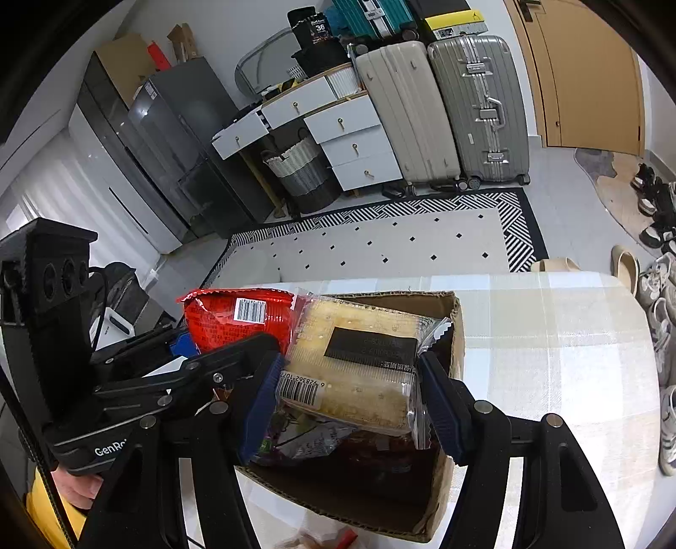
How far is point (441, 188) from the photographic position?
3.791 feet

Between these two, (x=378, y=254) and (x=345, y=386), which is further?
(x=378, y=254)

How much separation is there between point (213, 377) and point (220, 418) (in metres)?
0.035

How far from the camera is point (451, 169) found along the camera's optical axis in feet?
3.480

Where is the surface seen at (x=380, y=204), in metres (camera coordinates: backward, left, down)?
(-1.334, -0.168, -0.479)

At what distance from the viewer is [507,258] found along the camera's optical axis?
82.4 centimetres

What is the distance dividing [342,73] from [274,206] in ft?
3.733

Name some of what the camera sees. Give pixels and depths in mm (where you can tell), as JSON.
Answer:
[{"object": "box", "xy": [352, 485], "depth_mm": 190}, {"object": "pale checked cloth", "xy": [549, 338], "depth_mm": 195}, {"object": "red bag", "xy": [236, 317]}]

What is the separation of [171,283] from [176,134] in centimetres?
141.4

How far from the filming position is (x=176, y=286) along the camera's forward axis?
1.947 m

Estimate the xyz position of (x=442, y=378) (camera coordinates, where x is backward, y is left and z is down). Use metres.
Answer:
(-0.095, -0.037, 0.033)

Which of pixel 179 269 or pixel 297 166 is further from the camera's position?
pixel 179 269

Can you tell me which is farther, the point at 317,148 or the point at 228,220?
the point at 228,220

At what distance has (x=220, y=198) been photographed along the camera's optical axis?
5.352ft

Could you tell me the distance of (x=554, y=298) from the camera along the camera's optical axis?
0.214 metres

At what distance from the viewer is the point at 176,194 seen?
173.2 cm

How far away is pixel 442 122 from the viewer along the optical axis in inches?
34.85

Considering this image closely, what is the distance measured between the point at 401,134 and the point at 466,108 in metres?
0.327
